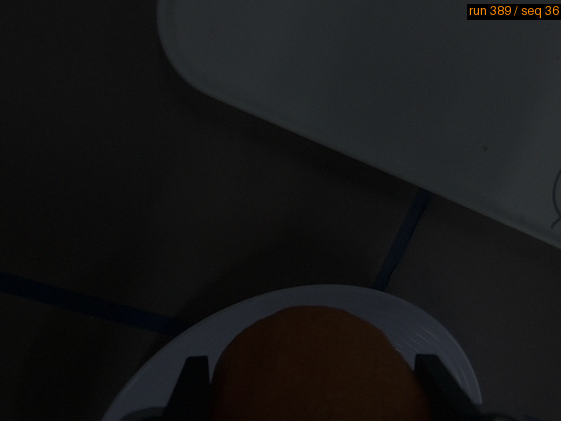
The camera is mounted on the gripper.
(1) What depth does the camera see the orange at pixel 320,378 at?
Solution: approximately 12.5 cm
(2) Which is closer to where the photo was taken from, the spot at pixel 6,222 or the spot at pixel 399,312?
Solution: the spot at pixel 6,222
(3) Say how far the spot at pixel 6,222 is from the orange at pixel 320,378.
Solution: approximately 15.8 cm
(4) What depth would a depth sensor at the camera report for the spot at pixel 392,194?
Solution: approximately 24.5 cm
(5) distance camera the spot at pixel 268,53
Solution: approximately 20.9 cm
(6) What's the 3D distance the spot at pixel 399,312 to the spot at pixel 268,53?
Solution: approximately 14.6 cm
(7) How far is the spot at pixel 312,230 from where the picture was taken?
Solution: approximately 23.6 cm
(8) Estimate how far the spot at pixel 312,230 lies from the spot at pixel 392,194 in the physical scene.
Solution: approximately 4.9 cm
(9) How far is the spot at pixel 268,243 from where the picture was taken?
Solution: approximately 23.1 cm
